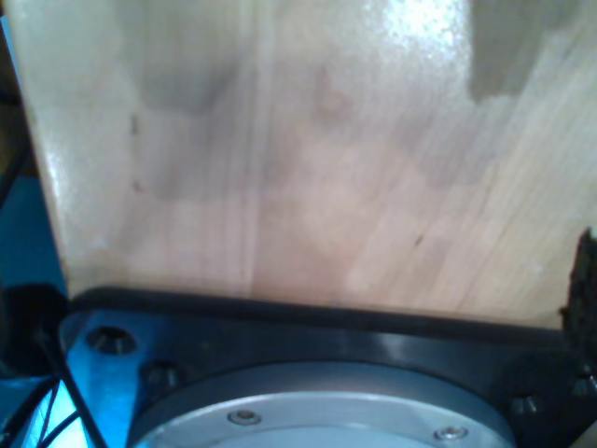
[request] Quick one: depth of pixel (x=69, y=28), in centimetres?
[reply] Pixel (x=69, y=28) sits about 9 centimetres away.
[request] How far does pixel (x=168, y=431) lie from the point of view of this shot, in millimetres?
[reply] It's about 147 millimetres away.
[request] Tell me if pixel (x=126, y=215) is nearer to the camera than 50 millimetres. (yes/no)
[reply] no
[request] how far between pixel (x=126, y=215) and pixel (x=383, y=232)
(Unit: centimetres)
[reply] roughly 6 centimetres
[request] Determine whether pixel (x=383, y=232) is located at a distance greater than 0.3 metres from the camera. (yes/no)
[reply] no
